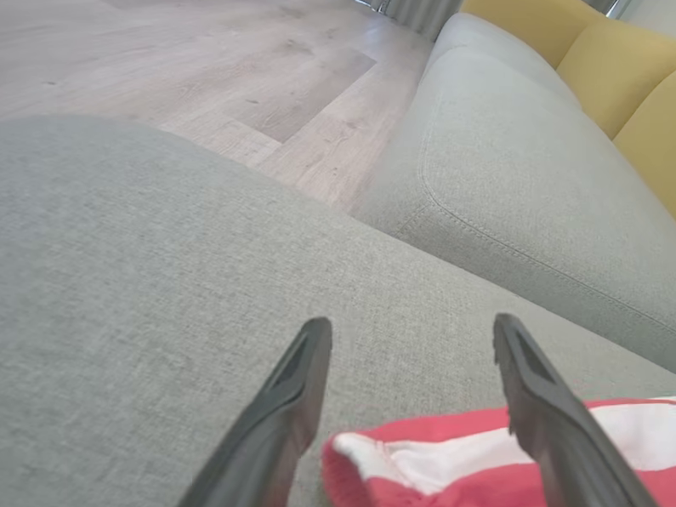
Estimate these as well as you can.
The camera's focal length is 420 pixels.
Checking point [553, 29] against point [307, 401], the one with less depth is point [307, 401].
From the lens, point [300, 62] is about 165.9 cm away.
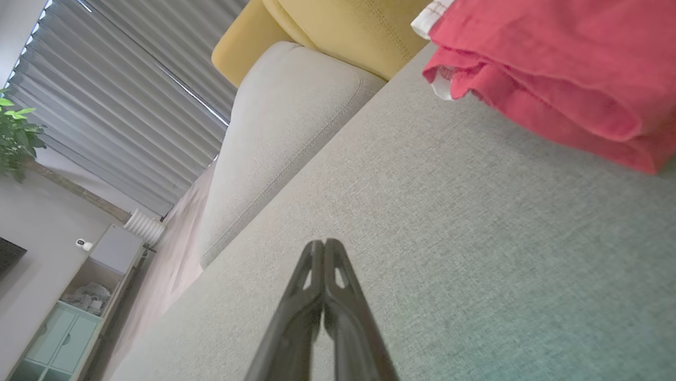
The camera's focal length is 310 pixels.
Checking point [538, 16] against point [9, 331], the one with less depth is point [538, 16].
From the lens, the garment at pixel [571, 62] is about 12.2 cm away.
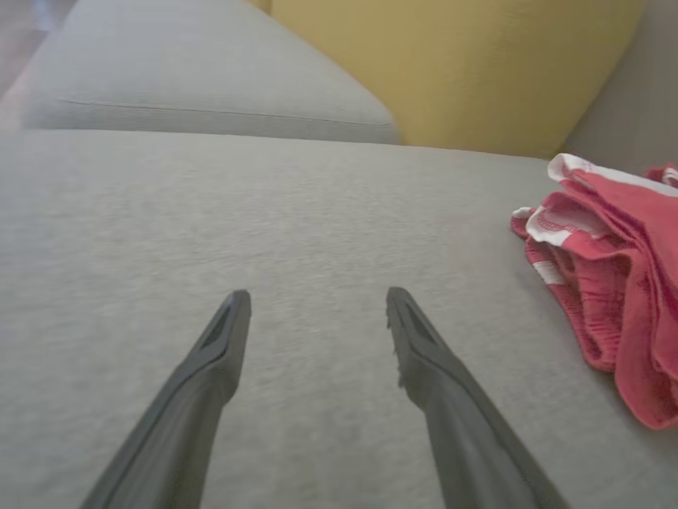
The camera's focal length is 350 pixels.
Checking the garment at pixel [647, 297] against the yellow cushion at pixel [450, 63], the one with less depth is the garment.
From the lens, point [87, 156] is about 22.6 cm away.
